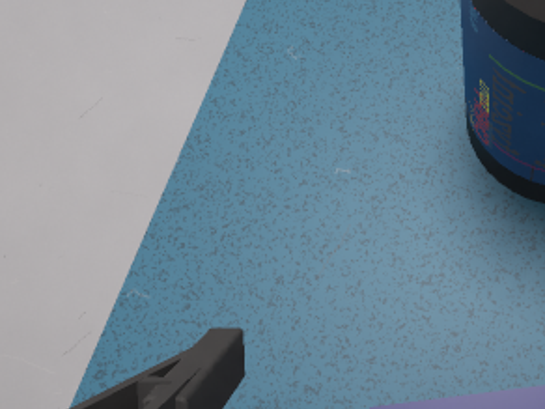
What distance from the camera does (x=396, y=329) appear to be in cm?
21.6

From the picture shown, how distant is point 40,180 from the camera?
0.266 m

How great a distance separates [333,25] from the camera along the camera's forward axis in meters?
0.259

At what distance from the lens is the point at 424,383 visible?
208mm

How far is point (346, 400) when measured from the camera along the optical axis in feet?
0.698

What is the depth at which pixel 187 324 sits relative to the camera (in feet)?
0.765
